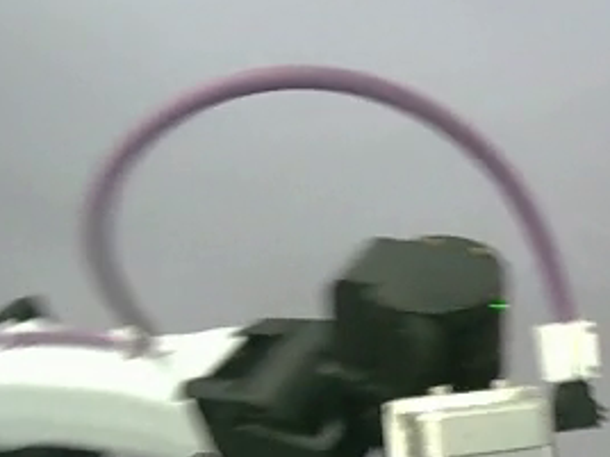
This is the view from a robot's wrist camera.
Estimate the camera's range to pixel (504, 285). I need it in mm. 341 mm.
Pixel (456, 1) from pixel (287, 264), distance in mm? 262 mm.
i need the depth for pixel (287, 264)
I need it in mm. 799 mm.
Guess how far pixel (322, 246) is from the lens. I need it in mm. 794 mm.
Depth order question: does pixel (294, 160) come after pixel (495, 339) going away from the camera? Yes.
